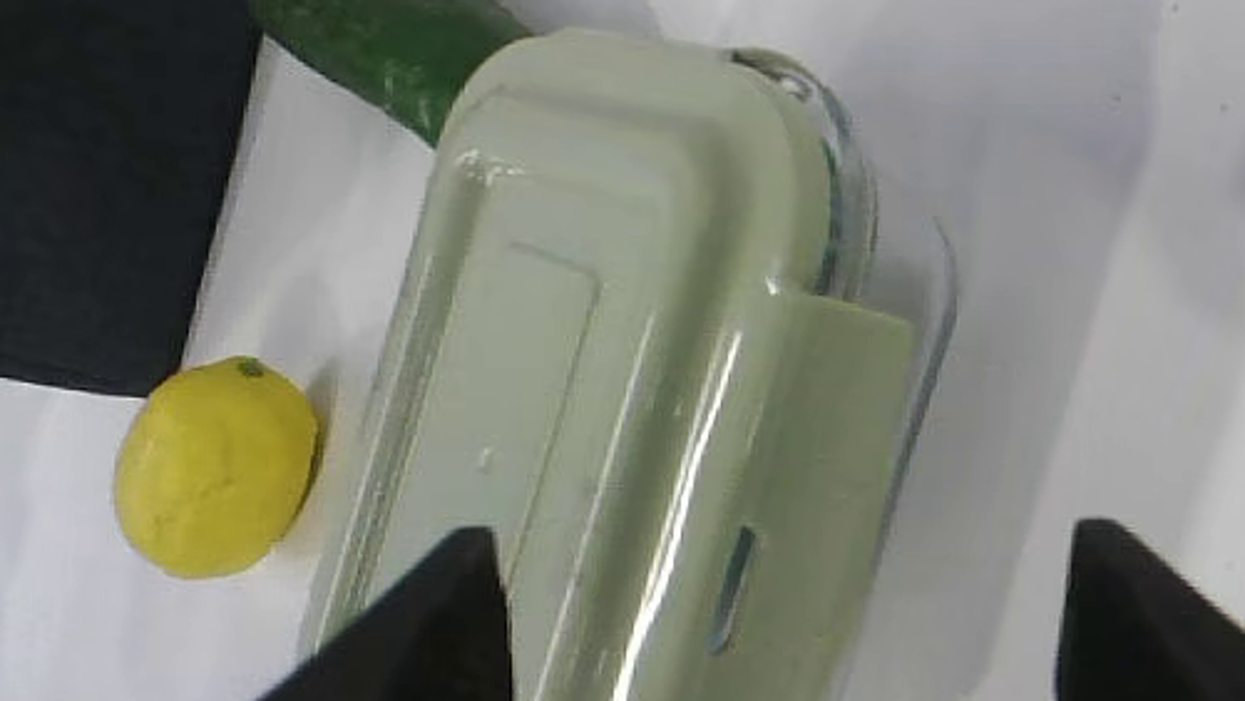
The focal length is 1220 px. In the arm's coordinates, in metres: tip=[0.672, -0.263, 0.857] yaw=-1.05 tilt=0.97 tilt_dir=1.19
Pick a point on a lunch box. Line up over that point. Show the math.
Lunch box: at (647, 498)
Where the gripper would land: (1153, 632)
Offset right in the picture ~ -0.045 m
Offset up in the picture ~ 0.018 m
Picture right, in the arm's axes = (cos(yaw), sin(yaw)) = (cos(-1.05), sin(-1.05)) = (0.498, -0.867)
Picture up, in the arm's axes = (-sin(yaw), cos(yaw)) = (0.867, 0.498)
Move = offset right * picture right + offset up * picture up = -0.045 * (0.498, -0.867) + 0.018 * (0.867, 0.498) = (-0.007, 0.048) m
Goal = tip + move = (0.672, -0.263) + (-0.007, 0.048) = (0.665, -0.215) m
Distance to move = sqrt((-0.007)**2 + 0.048**2) = 0.049 m
Lined up already (within 0.02 m)? 0.049 >= 0.02, so no
